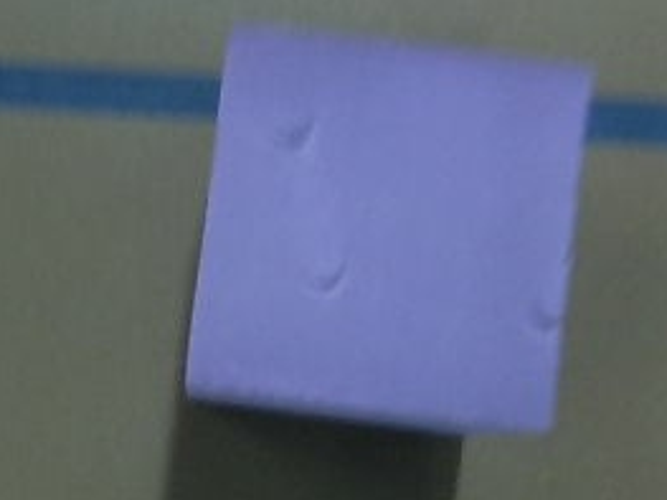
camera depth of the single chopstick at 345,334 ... Single chopstick not visible
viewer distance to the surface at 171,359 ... 26.6 cm
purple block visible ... 1
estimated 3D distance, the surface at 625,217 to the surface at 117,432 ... 12.7 cm
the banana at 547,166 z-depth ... Not in view
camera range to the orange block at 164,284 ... Not visible
